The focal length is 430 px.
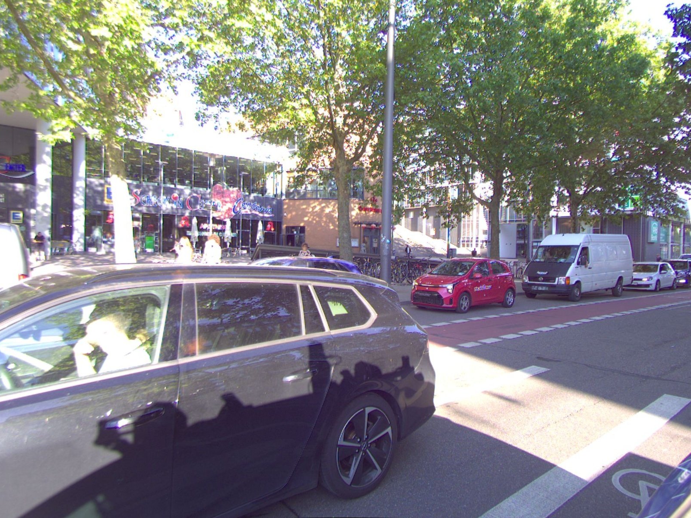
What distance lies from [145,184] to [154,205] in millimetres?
1845

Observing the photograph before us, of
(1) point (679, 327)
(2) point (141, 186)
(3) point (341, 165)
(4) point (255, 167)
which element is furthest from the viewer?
(4) point (255, 167)

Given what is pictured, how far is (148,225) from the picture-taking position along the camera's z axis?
38.4m

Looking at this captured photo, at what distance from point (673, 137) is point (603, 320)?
24.3 m

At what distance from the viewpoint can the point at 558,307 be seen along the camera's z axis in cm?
1263

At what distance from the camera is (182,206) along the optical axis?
40071 mm

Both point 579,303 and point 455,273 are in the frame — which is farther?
point 579,303

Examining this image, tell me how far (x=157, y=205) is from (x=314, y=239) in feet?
50.5

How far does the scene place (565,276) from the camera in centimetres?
1520

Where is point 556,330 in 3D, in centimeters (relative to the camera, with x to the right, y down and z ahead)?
(438, 142, 891)

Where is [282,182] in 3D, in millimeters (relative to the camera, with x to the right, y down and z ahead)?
(-6821, -8044, 46562)

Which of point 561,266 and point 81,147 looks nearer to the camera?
point 561,266

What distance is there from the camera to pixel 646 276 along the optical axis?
827 inches

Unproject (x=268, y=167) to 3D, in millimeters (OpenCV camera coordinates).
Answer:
(-3762, -4282, 20826)

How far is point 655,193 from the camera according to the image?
31.9 metres

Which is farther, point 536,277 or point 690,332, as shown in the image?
point 536,277

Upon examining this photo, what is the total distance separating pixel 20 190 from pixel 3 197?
3.59 feet

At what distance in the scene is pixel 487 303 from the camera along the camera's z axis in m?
13.6

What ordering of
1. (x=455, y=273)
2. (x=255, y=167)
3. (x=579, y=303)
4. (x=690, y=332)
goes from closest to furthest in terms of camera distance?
(x=690, y=332) < (x=455, y=273) < (x=579, y=303) < (x=255, y=167)

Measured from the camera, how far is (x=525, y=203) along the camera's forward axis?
35.0 metres

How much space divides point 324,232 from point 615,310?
34640 mm

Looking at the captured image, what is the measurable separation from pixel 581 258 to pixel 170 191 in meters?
34.8

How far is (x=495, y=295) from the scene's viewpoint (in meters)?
12.5
